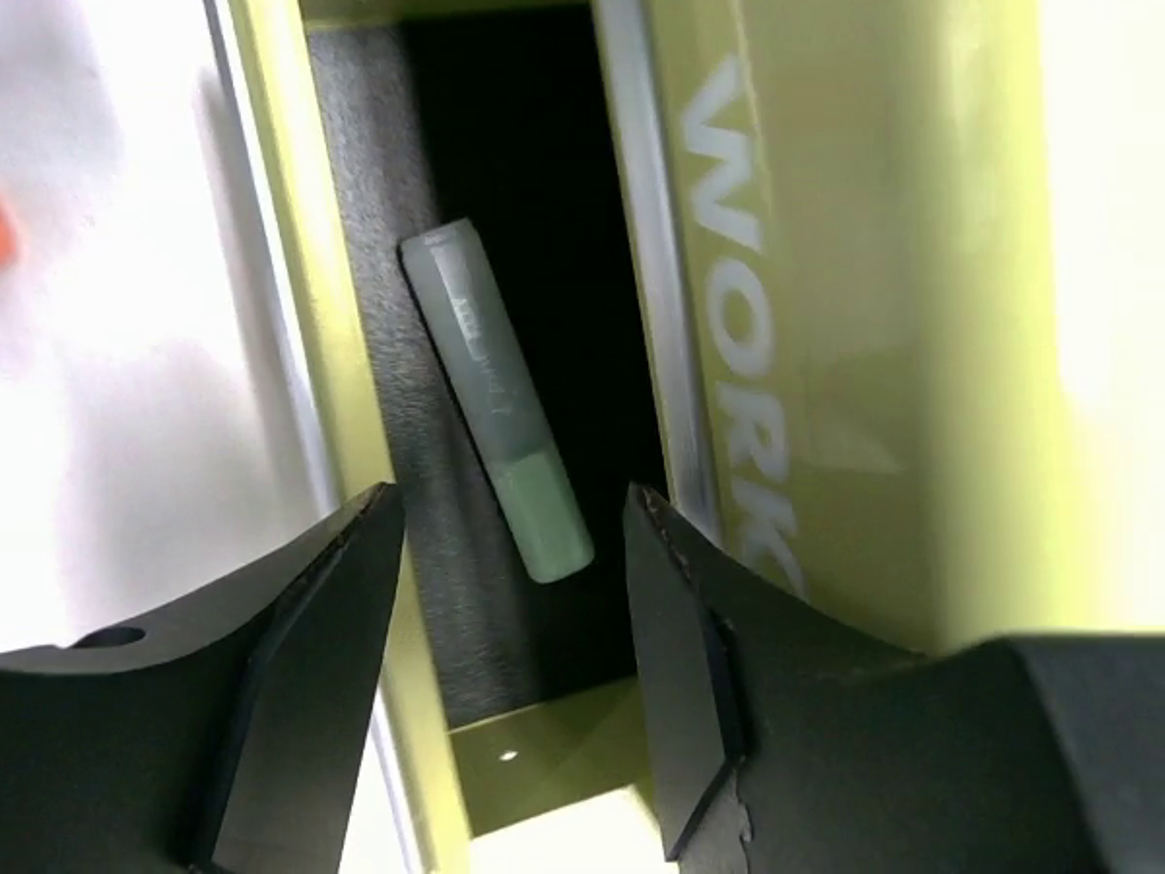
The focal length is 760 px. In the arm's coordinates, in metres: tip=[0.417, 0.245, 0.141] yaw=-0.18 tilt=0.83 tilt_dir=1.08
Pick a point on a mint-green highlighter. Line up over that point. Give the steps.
Mint-green highlighter: at (498, 399)
Going straight down, the gripper lands at: (425, 437)
Error right in the picture ≈ 0.019 m
Error up in the picture ≈ 0.014 m
Picture right, in the arm's axes = (cos(yaw), sin(yaw)) = (cos(-0.18), sin(-0.18)) = (0.984, -0.179)
Picture up, in the arm's axes = (-sin(yaw), cos(yaw)) = (0.179, 0.984)
Move = error right × picture right + error up × picture up = 0.019 × (0.984, -0.179) + 0.014 × (0.179, 0.984) = (0.021, 0.010) m
New position = tip + move = (0.417, 0.245) + (0.021, 0.010) = (0.438, 0.255) m
Distance to move = √(0.021² + 0.010²) = 0.023 m
Lined up to begin with (within 0.02 m)? 0.023 ≥ 0.02, so no
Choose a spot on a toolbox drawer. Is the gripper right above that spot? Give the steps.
Toolbox drawer: at (564, 136)
Going straight down, the gripper lands at: (425, 437)
Error right in the picture ≈ 0.042 m
Error up in the picture ≈ 0.094 m
Picture right, in the arm's axes = (cos(yaw), sin(yaw)) = (cos(-0.18), sin(-0.18)) = (0.984, -0.179)
Picture up, in the arm's axes = (-sin(yaw), cos(yaw)) = (0.179, 0.984)
Move = error right × picture right + error up × picture up = 0.042 × (0.984, -0.179) + 0.094 × (0.179, 0.984) = (0.058, 0.085) m
New position = tip + move = (0.417, 0.245) + (0.058, 0.085) = (0.475, 0.330) m
Distance to move = √(0.058² + 0.085²) = 0.103 m
Lined up (within 0.02 m)? 0.103 ≥ 0.02, so no
